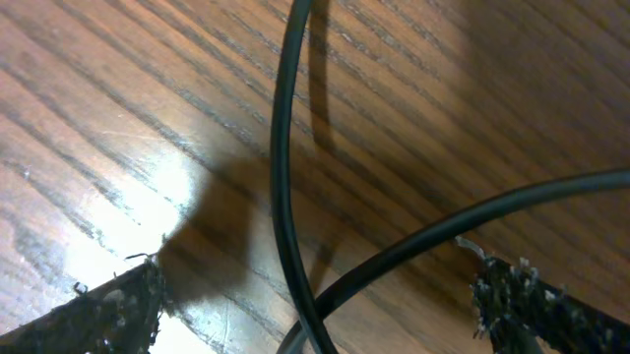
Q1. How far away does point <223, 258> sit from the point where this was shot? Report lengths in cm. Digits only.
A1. 9.8

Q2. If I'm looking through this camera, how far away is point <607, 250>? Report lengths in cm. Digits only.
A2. 9.6

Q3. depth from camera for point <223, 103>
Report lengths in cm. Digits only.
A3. 9.0

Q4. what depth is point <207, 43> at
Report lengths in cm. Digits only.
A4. 8.7

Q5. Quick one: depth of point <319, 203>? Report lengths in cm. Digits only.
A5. 9.4

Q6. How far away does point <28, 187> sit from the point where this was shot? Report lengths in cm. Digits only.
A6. 9.5

